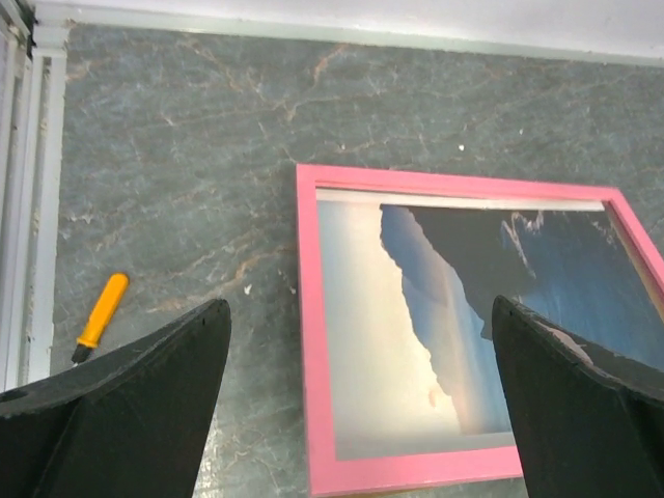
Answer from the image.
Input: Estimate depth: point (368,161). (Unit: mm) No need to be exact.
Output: 548
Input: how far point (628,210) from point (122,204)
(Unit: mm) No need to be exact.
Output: 619
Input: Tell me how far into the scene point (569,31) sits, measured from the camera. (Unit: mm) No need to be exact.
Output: 627
